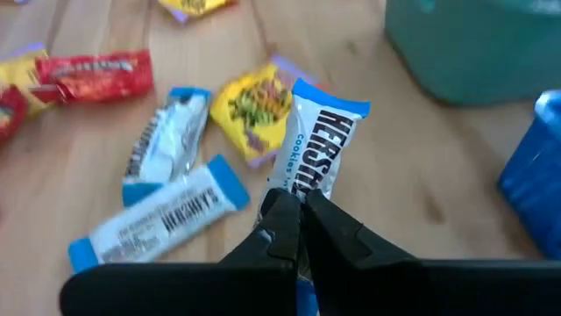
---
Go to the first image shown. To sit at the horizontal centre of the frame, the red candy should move right.
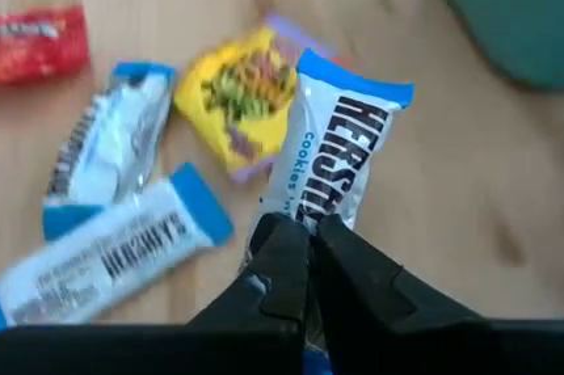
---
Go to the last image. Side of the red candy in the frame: left.
